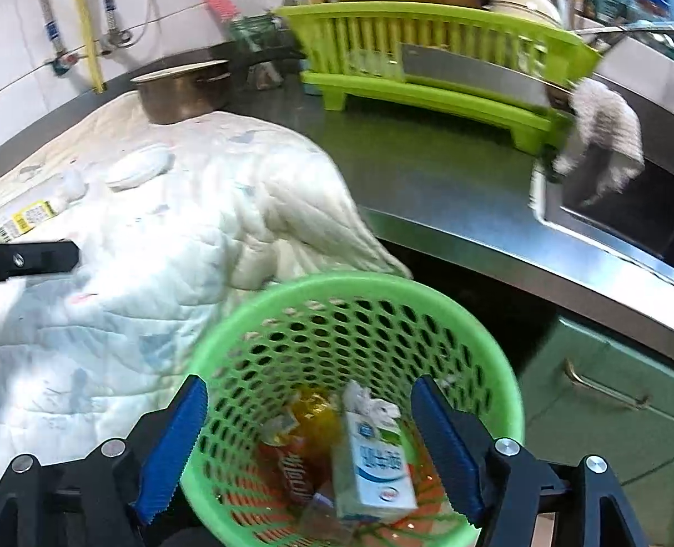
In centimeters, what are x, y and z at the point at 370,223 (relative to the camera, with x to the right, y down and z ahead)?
(3.1, -4.6, 30.9)

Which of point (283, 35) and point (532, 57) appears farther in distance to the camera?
point (283, 35)

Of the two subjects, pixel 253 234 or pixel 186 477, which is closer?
pixel 186 477

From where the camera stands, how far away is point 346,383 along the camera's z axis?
422 millimetres

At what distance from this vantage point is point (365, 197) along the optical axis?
0.31 m

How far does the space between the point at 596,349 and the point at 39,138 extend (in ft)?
2.99

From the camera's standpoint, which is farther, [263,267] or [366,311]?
[263,267]

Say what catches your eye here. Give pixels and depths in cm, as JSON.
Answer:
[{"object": "yellow wrapper", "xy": [313, 406], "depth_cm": 34.9}, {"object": "red can", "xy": [293, 475], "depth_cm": 32.4}, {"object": "table", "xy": [419, 186], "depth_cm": 32.3}, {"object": "milk carton", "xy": [374, 460], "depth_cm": 28.3}, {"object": "green basket", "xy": [496, 398], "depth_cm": 23.9}]

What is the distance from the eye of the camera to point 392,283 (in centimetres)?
31.5

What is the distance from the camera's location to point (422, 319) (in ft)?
1.04

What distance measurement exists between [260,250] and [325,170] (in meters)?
0.11

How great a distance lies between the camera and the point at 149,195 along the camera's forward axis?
0.33 meters

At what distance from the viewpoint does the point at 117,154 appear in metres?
0.46

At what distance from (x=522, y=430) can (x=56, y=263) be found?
0.32 meters

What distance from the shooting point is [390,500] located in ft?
0.81

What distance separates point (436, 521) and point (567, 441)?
0.889 feet

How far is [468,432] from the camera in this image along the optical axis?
0.267 ft

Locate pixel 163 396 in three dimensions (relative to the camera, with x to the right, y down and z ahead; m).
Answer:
(-0.167, 0.119, 0.285)
